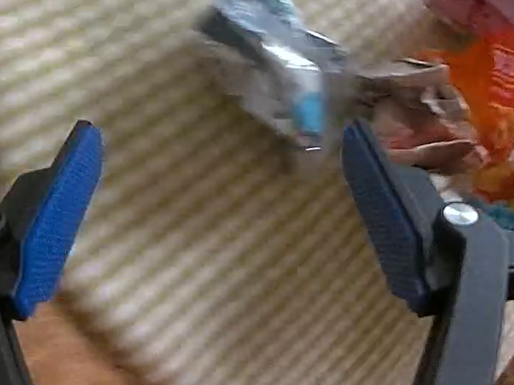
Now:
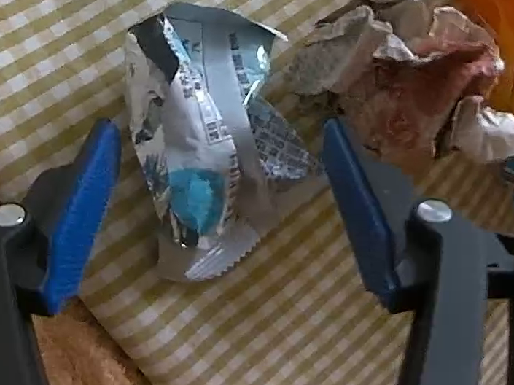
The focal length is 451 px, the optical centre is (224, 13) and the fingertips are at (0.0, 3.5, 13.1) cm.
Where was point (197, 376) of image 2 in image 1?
out of view
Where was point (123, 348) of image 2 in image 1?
[123, 370]
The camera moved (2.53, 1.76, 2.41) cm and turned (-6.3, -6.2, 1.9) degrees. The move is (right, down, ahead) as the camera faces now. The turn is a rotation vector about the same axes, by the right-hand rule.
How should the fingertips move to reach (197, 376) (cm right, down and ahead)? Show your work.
Match in image 1: out of view, so can't triangulate
Depth by eye ≈ 12.5 cm
Right of the camera ≈ -1.0 cm
Down from the camera ≈ 13.3 cm
From the fingertips = (right, down, depth) − fingertips = (-1.0, 13.3, 12.5) − (0.0, 3.5, 13.1) = (-1.0, 9.8, -0.6) cm
If I closed now, would that point be between the fingertips? no
